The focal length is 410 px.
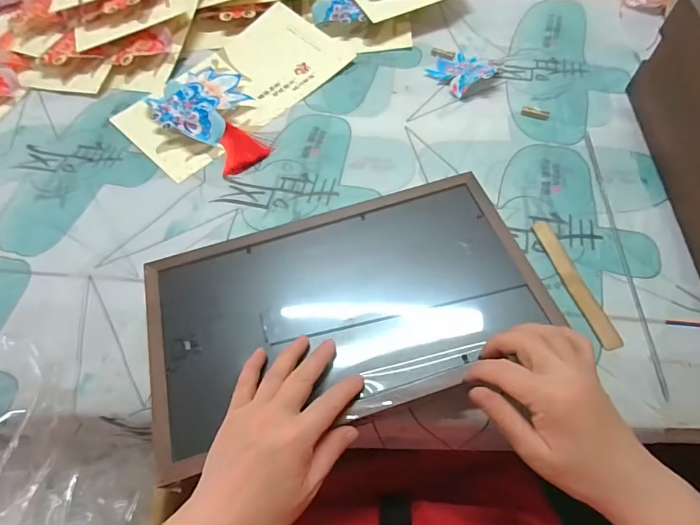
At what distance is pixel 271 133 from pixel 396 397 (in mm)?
386

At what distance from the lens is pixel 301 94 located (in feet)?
1.917

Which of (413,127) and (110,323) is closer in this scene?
(110,323)

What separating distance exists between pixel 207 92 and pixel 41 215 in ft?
0.850

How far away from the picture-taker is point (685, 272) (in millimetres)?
415

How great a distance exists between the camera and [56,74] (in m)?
0.630

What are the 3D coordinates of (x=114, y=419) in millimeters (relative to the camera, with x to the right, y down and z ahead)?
(-217, 144, 374)

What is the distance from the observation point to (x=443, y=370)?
1.092 ft

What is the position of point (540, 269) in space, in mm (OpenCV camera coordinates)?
(200, 7, 427)

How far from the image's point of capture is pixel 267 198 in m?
0.490

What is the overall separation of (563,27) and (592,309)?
47.7 centimetres

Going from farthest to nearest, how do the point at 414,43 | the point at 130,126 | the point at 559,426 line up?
the point at 414,43 > the point at 130,126 > the point at 559,426

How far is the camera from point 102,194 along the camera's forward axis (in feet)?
1.662

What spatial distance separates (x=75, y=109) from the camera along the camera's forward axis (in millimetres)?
594

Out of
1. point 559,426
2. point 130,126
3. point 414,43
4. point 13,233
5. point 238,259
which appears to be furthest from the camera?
point 414,43

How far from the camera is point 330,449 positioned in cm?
29.7

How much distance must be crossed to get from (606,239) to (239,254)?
0.388 meters

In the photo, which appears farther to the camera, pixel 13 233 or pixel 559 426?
pixel 13 233

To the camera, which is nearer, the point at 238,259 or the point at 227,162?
the point at 238,259

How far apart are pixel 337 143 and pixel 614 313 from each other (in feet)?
1.208

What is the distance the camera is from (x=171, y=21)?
627 mm

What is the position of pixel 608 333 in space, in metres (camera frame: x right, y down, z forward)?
(0.243, 0.067, 0.383)

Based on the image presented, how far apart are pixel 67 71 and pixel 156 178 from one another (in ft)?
0.931
